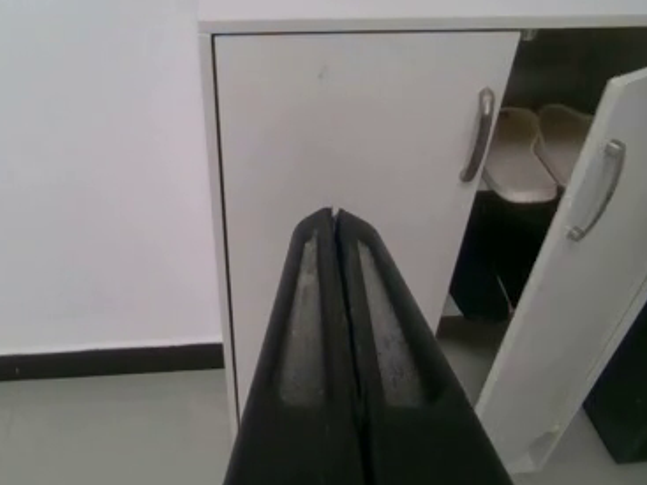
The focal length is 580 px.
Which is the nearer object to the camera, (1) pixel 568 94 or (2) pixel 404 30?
(2) pixel 404 30

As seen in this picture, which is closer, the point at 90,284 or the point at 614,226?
the point at 614,226

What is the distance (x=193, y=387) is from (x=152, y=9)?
62.1 centimetres

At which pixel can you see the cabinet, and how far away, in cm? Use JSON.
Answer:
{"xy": [342, 122], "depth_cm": 44.9}

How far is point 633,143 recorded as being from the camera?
44.6 cm

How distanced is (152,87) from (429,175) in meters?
0.36

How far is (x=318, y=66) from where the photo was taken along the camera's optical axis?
41.4 centimetres

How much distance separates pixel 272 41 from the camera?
39.3 cm

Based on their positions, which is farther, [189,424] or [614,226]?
[189,424]

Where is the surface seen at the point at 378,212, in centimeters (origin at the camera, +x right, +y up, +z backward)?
(4.7, 2.6, -51.5)

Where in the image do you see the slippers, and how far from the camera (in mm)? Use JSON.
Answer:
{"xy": [542, 149], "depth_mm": 635}

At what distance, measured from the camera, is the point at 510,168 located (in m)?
0.60

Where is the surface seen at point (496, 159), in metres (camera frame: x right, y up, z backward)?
(0.177, 0.085, -0.607)

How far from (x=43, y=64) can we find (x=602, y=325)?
0.70m

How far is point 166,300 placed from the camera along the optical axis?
899mm

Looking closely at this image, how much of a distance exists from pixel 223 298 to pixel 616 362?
66.2cm

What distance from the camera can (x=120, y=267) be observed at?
841 mm

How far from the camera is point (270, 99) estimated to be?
421 mm

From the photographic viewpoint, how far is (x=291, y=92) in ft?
1.38
